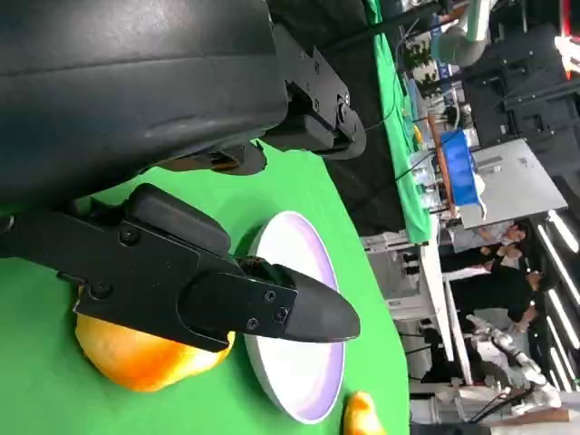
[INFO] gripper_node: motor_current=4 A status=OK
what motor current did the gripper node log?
It logged a motor current of 4 A.

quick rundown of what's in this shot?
A black gripper hovers over a green tabletop with a pale purple-rimmed dish and bread-like items, with a cluttered workspace and people in the background.

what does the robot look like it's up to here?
handling bread near a dish

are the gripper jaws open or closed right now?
open

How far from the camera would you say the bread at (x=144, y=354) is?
156 mm.

